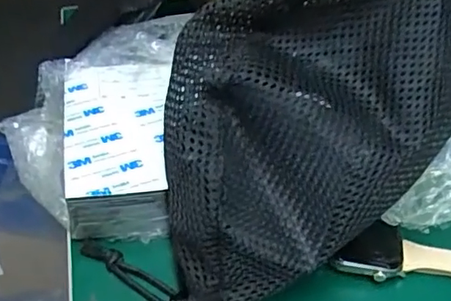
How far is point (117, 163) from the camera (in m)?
0.295
